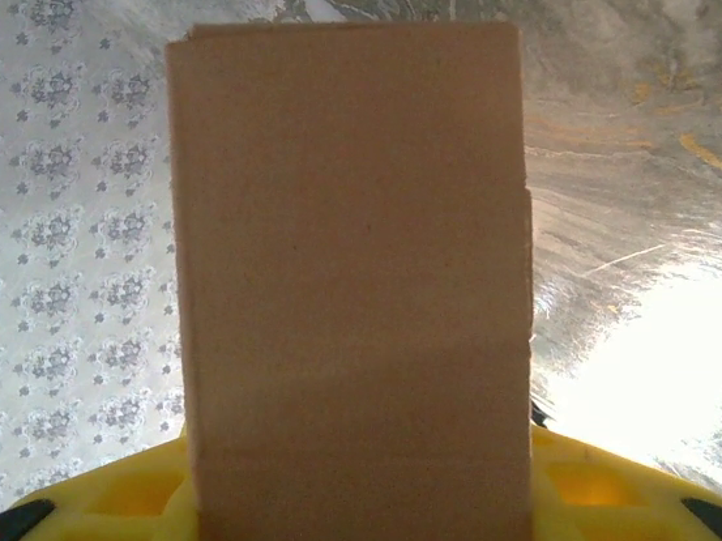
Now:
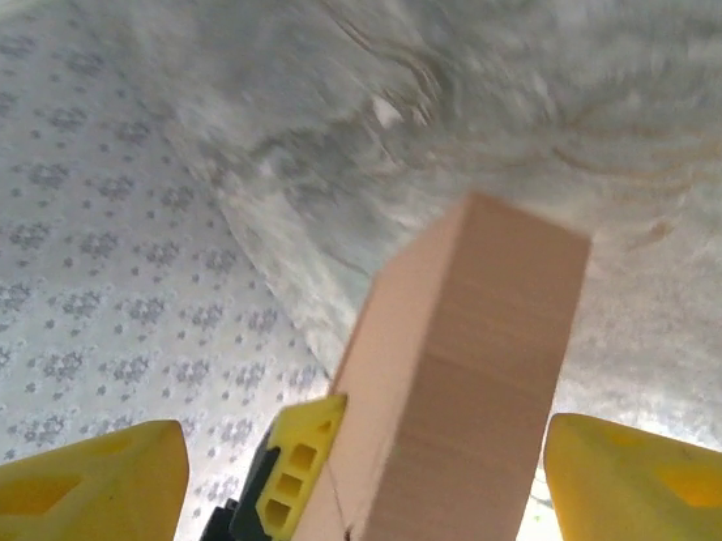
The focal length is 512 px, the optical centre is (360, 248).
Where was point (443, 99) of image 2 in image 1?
[422, 3]
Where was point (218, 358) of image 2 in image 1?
hidden
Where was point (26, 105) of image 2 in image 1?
out of view
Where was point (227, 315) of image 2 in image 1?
hidden
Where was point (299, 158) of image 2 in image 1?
hidden
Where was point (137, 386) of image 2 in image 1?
[136, 308]
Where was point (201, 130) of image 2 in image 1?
[118, 11]
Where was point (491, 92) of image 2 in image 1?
out of view
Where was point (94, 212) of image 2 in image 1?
[34, 124]
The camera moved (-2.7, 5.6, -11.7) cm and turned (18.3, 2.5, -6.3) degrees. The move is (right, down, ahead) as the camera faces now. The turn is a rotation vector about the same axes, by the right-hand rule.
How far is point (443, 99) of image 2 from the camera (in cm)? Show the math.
In image 1: (422, 3)
Lens distortion: small
Corrected for the turn = (422, 3) rotated by (-18.3, -2.5, 6.3) degrees = (410, 189)
Shift in y = 189 − 99 = 90 px
Pixels from centre = 189 − 248 = -59 px
Depth = (focal length × move down − pixels from centre × move ahead) ÷ shift = (512 × 5.6 − (-59) × (-11.7)) ÷ 90 = (2867.2 − 690.3) ÷ 90 = 2176.9 ÷ 90 = 24.2 cm
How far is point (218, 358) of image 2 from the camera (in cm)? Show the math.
In image 1: hidden, so can't triangulate
Depth ≈ 78.1 cm
